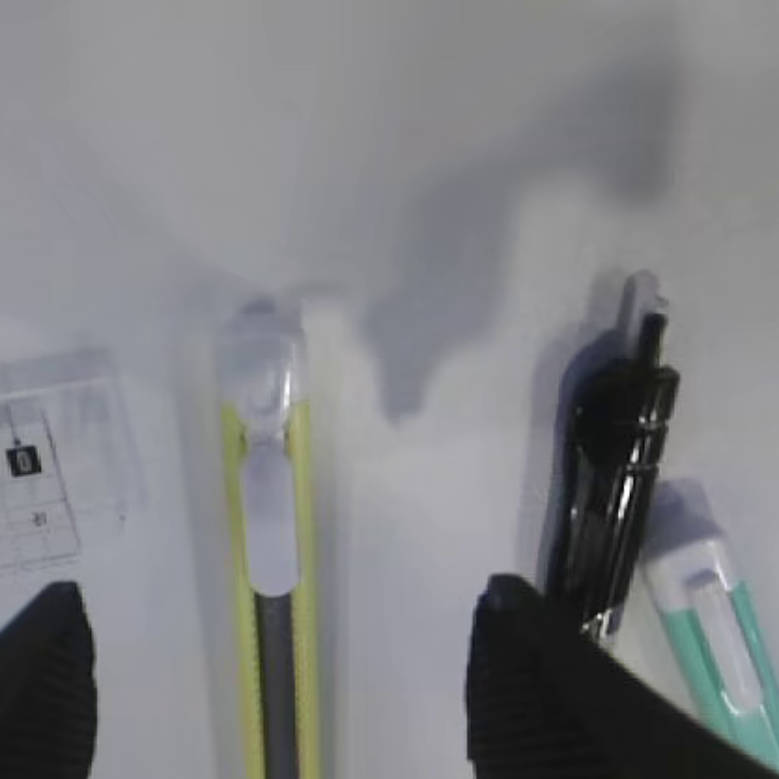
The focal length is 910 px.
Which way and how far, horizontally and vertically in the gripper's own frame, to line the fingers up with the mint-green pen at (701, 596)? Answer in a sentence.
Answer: Move the gripper 7cm to the right and 2cm down.
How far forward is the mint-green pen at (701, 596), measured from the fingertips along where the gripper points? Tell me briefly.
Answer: About 3cm, forward only.
